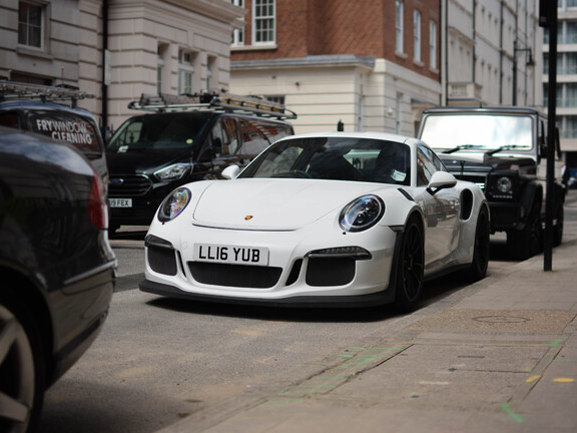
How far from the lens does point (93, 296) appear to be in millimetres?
3782

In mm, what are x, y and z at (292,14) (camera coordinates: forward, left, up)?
(41378, -147, 8475)

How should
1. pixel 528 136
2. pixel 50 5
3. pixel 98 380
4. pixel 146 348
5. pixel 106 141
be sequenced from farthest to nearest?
1. pixel 50 5
2. pixel 106 141
3. pixel 528 136
4. pixel 146 348
5. pixel 98 380

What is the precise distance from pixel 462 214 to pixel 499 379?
467 cm

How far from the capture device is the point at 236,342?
20.2 ft

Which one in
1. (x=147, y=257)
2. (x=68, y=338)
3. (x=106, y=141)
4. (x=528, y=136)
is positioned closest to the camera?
(x=68, y=338)

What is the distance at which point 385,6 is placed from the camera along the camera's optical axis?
4094 cm

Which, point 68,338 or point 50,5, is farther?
point 50,5

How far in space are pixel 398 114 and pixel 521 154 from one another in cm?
3009

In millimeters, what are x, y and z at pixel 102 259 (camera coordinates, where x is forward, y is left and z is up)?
(3872, 731, -168)

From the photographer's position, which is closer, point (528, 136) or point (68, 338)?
point (68, 338)

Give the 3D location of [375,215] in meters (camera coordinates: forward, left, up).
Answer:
(7.14, -0.63, 0.00)

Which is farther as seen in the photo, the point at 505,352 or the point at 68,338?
the point at 505,352

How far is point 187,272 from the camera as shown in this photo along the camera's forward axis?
7154mm

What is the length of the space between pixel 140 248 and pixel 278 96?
30.5 metres

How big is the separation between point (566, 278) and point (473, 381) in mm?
5026

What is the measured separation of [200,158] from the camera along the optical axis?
14465mm

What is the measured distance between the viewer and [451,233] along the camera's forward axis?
29.3 feet

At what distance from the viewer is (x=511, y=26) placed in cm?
7115

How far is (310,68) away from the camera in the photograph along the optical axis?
4104 centimetres

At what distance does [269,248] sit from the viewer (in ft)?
22.5

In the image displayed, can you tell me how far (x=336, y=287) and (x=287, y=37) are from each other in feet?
117

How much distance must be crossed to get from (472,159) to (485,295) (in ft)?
16.0
